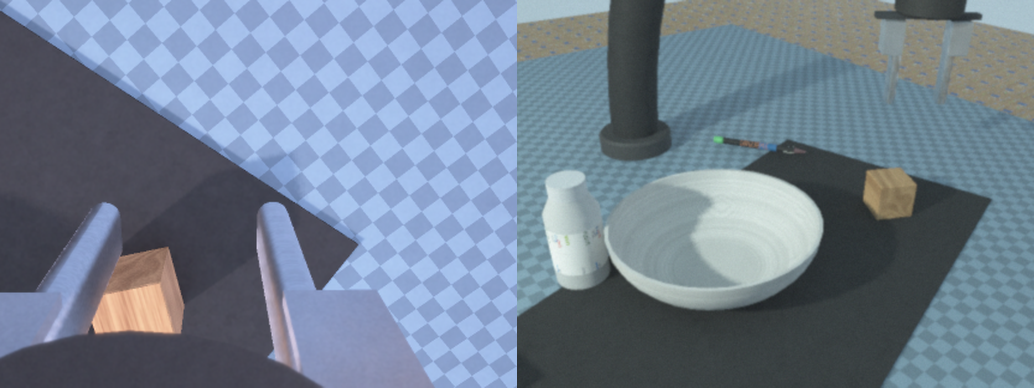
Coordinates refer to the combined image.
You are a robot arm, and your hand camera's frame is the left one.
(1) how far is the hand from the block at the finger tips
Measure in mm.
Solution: around 85 mm
